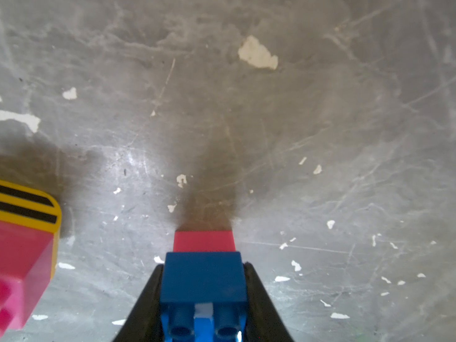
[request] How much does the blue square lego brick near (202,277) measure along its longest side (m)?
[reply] Around 0.030 meters.
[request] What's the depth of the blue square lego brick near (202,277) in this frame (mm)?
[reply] Around 77 millimeters.
